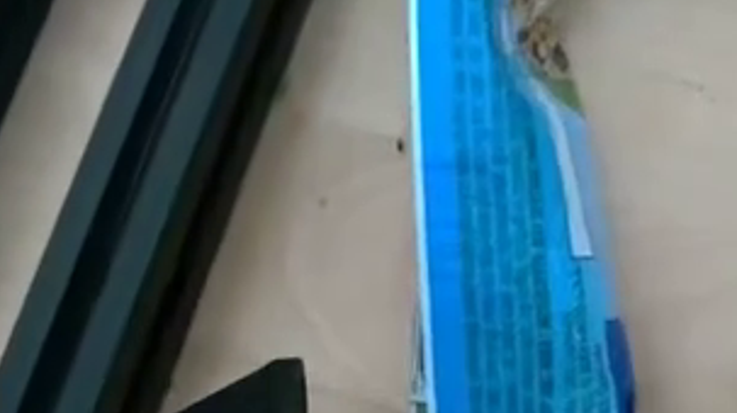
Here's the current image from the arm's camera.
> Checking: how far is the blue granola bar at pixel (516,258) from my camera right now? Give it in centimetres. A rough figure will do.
11 centimetres.
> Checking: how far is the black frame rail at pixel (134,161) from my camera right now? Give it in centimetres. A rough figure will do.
15 centimetres.
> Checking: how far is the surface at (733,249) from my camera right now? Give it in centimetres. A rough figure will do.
13 centimetres.
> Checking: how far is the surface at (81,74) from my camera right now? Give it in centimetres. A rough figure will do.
17 centimetres.
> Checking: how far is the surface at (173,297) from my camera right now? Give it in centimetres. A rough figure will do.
15 centimetres.
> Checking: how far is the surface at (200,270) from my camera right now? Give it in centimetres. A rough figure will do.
15 centimetres.
